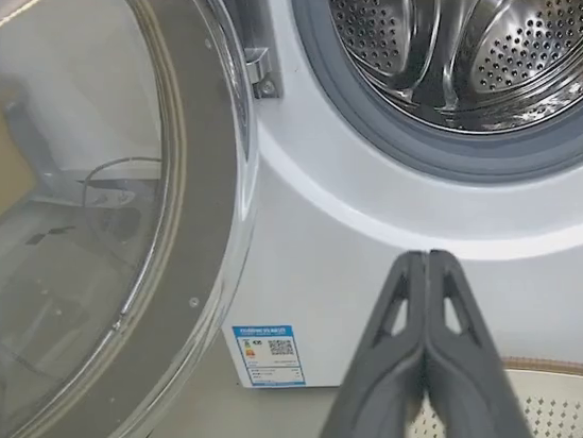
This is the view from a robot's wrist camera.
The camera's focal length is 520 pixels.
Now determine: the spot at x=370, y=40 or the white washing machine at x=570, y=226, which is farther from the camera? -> spot at x=370, y=40
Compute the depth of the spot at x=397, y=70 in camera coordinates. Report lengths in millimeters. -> 798
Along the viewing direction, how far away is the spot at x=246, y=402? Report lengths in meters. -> 0.715
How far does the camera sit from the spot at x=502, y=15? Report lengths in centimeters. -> 71.4
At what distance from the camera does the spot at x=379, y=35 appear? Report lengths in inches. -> 30.3
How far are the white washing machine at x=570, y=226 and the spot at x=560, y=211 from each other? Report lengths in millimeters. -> 23
